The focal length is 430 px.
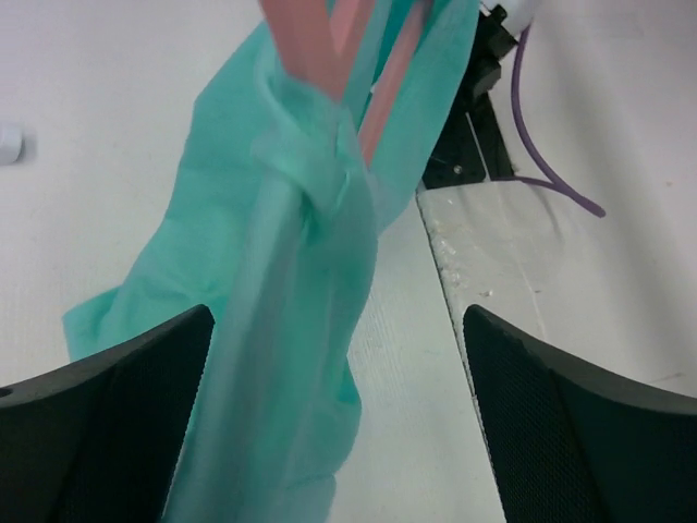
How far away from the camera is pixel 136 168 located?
1.384ft

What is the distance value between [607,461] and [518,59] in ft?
1.336

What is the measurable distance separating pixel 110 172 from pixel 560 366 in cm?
44.7

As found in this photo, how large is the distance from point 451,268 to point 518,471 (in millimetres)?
341

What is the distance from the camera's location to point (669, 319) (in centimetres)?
46.4

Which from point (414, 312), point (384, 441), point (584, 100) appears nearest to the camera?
point (384, 441)

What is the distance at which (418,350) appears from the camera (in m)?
0.412

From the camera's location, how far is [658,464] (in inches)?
2.44

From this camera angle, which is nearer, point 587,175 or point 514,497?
point 514,497

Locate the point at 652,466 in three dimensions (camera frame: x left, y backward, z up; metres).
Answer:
(-0.045, -0.063, -0.030)

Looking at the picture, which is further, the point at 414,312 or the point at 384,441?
the point at 414,312

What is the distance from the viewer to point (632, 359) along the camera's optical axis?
442mm

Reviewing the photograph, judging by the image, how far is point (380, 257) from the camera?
1.425ft

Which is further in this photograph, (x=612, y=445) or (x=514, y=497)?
(x=514, y=497)

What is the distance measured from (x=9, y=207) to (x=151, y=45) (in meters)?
0.227

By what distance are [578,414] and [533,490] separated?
3.0 centimetres

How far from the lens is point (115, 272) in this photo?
0.389m

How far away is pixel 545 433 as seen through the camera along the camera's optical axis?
9.3 centimetres

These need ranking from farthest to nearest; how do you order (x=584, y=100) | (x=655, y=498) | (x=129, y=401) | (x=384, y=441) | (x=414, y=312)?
(x=584, y=100) → (x=414, y=312) → (x=384, y=441) → (x=129, y=401) → (x=655, y=498)

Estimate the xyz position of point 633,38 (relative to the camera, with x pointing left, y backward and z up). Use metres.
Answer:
(-0.389, -0.588, 0.317)

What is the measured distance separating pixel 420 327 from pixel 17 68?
0.489 meters

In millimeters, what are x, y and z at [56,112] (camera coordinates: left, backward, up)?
(303, -425, 154)

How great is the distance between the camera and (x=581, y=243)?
47.4 centimetres
